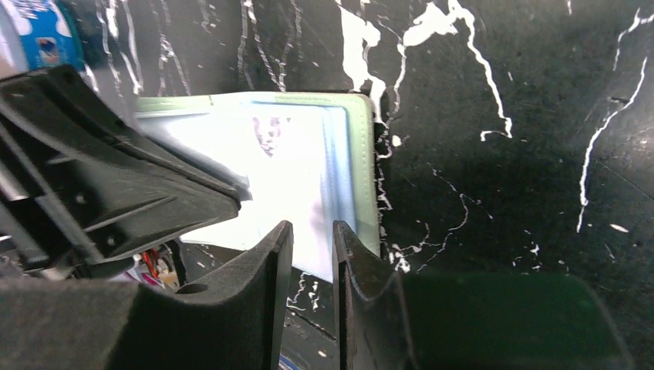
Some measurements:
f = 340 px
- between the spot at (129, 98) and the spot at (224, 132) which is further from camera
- the spot at (129, 98)
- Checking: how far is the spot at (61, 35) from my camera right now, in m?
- 0.286 m
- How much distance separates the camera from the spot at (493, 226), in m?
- 0.129 m
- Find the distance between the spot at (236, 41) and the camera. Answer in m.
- 0.177 m
